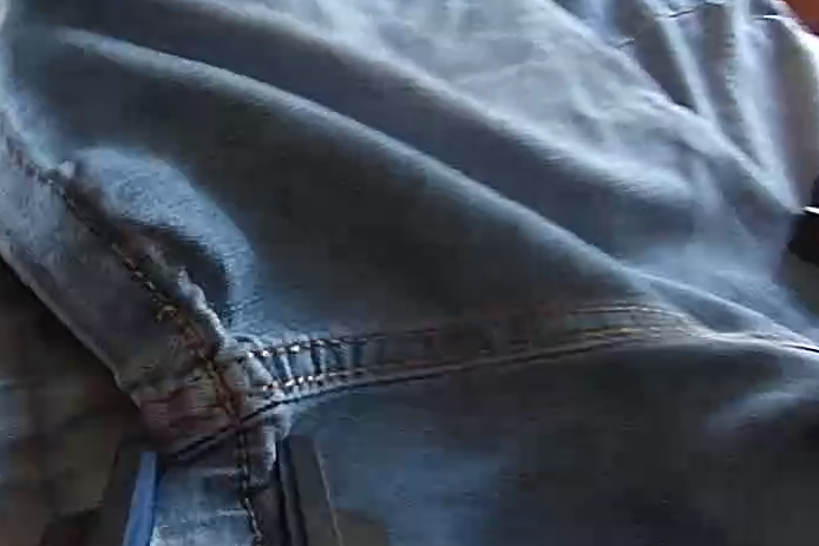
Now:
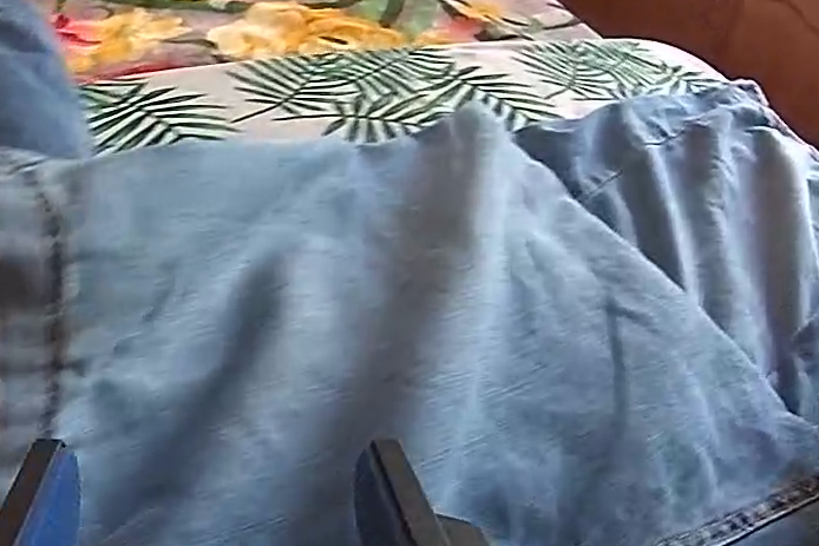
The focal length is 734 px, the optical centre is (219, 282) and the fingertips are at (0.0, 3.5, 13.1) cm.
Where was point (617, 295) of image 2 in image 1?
[649, 140]
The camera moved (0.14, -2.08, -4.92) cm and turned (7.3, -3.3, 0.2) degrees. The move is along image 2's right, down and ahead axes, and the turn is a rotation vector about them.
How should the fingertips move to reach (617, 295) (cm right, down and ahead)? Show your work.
In image 1: (649, 140)
Lens distortion: too large to triangulate
Depth ≈ 25.0 cm
Right of the camera ≈ 15.2 cm
Down from the camera ≈ 0.5 cm
From the fingertips = (right, down, depth) - fingertips = (15.2, 0.5, 25.0) - (0.0, 3.5, 13.1) = (15.2, -3.0, 11.9) cm
Between the fingers? no
